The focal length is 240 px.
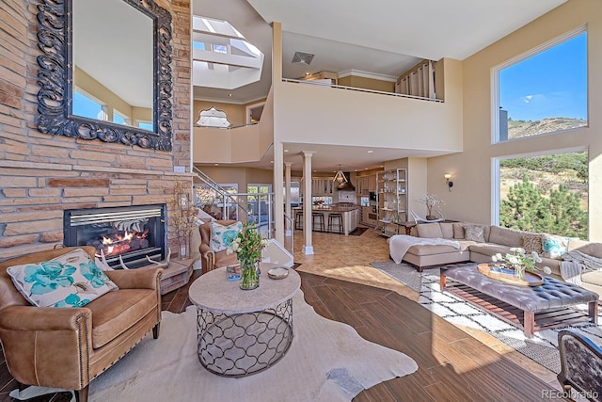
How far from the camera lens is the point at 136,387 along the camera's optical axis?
1.82 metres

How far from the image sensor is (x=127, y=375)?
1.94 m

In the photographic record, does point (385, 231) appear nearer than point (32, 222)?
No

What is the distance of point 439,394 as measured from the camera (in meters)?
1.78

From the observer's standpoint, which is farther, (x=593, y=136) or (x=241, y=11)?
(x=241, y=11)

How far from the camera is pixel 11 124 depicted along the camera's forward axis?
7.79ft

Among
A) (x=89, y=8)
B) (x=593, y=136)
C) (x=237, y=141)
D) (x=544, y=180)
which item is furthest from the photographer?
(x=237, y=141)

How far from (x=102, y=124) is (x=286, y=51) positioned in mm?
4868

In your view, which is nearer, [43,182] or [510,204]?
[43,182]

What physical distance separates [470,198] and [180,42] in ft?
23.1

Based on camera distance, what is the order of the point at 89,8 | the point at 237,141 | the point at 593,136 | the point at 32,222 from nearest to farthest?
the point at 32,222, the point at 89,8, the point at 593,136, the point at 237,141

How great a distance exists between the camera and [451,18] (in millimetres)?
4727

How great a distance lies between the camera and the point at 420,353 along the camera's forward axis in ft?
7.32

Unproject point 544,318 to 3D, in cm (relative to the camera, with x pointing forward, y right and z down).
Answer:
(275, 276, 134)

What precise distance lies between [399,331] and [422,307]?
78cm

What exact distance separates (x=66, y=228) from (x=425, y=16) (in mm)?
6703

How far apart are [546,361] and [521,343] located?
266 millimetres

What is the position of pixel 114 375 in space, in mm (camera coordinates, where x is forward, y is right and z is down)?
(1943, -1497, 1395)

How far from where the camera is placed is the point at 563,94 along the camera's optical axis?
429 cm

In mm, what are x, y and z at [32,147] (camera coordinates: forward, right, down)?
(2555, -2830, -565)

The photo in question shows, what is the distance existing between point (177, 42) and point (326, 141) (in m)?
3.19

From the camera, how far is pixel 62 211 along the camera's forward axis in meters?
2.78

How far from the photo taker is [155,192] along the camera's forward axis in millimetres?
3725
